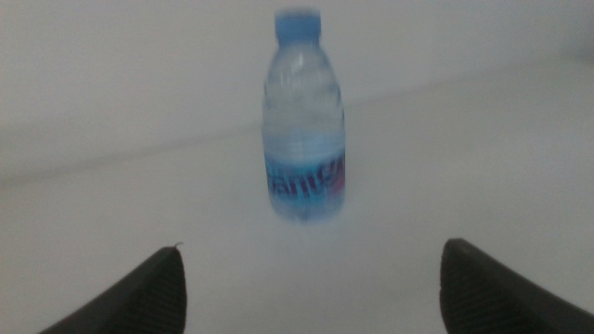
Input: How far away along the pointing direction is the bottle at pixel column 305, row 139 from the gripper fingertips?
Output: about 179 mm
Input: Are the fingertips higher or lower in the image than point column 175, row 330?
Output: higher
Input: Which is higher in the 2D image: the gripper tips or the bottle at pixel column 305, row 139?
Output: the bottle at pixel column 305, row 139
